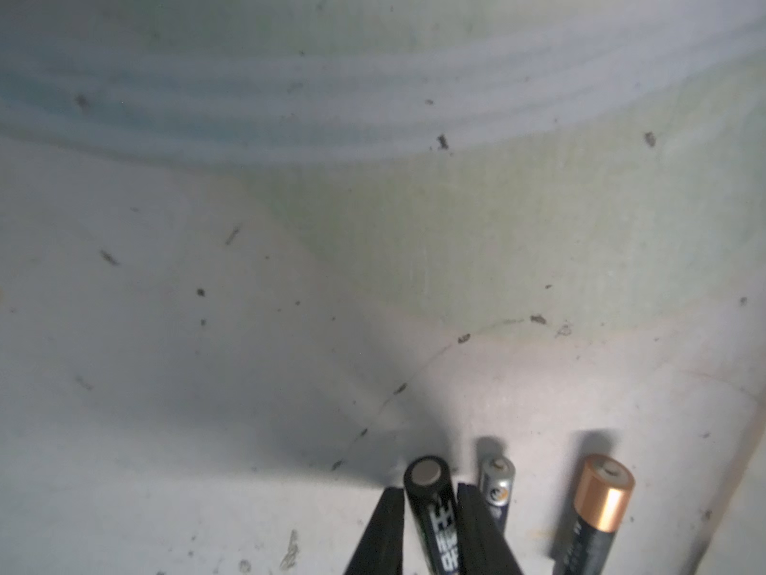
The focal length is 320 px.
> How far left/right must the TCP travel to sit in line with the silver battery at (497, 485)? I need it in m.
0.020 m right
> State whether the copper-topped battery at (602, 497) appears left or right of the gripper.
Right
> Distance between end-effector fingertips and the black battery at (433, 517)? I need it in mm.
7 mm
